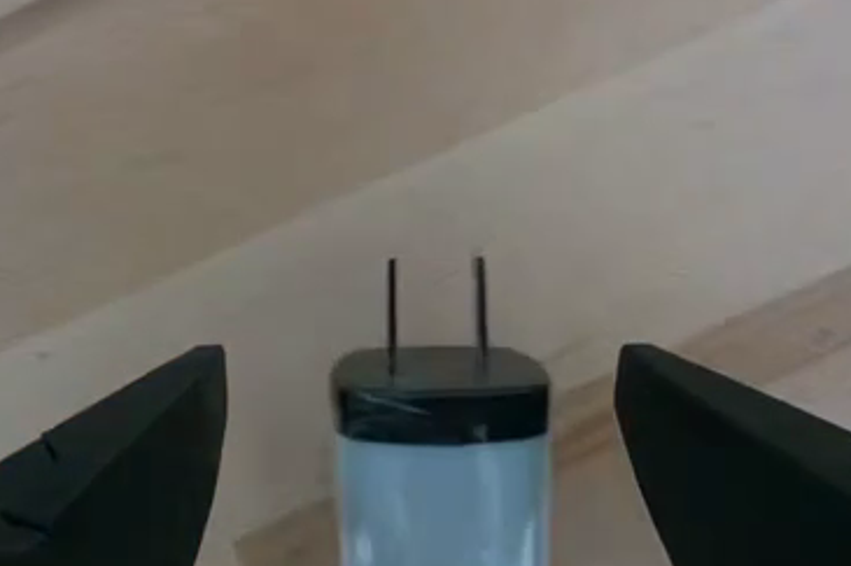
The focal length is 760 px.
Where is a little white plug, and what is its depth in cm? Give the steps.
Pixel: (439, 490)
Opposite edges: (336, 454), (549, 454)
Span in pixels = 549 - 336 = 213 px
Actual span ≈ 2.6 cm
Distance from the camera = focal length × actual span / span in pixels = 760 × 2.6 / 213 = 9.3 cm
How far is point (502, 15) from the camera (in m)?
0.110
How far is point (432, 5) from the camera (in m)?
0.110
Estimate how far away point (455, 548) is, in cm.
8.9
